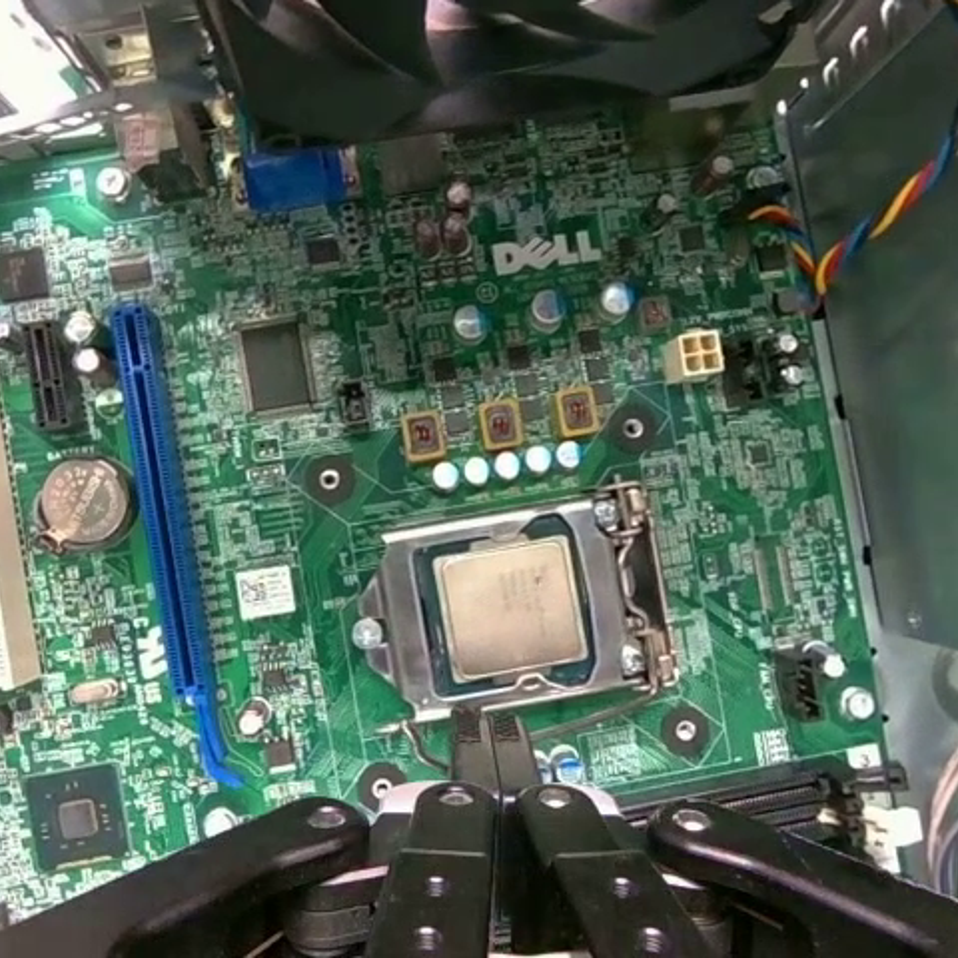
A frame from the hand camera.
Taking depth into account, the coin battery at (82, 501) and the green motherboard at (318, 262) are 8.1 cm apart.
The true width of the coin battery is 2.3 cm.
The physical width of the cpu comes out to 3.3 cm.
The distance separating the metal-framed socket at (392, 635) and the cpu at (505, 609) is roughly 2.8 cm.
